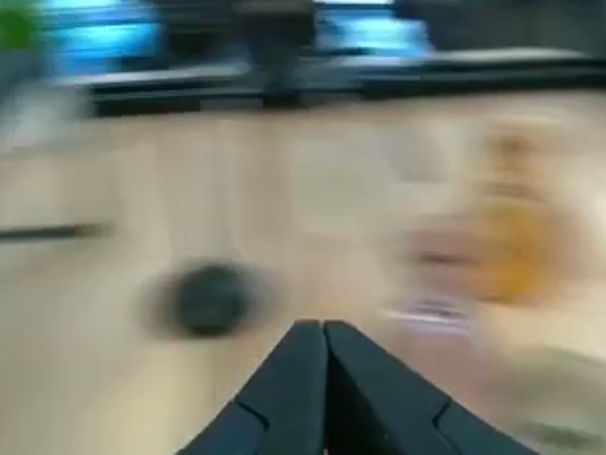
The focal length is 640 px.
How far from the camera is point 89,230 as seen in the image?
47.2cm

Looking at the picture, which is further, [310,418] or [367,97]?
[367,97]

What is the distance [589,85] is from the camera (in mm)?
734

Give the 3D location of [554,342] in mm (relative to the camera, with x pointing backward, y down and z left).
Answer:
(-343, 61, -133)

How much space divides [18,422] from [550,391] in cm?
25.9

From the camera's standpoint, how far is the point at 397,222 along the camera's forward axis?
46.9 cm

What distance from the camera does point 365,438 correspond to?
76 millimetres

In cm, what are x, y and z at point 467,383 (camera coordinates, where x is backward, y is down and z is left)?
(-31.8, 7.7, -8.1)

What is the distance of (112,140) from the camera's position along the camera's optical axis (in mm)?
647

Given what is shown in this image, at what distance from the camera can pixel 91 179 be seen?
22.08 inches

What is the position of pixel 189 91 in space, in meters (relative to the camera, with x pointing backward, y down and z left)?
(-0.725, -0.156, 0.131)

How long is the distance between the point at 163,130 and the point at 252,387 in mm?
616

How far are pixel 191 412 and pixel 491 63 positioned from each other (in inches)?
23.52

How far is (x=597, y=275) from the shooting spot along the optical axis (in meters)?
0.40

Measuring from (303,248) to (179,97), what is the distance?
0.36m

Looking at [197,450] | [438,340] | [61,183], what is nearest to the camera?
[197,450]

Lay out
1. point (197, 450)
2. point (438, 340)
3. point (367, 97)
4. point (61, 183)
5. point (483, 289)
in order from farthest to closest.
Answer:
point (367, 97)
point (61, 183)
point (483, 289)
point (438, 340)
point (197, 450)

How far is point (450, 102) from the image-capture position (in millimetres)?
705

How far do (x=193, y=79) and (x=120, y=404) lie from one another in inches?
19.43

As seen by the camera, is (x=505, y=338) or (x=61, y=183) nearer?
(x=505, y=338)

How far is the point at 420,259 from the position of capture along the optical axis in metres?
0.42

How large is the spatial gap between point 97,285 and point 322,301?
147mm

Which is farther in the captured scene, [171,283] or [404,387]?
[171,283]
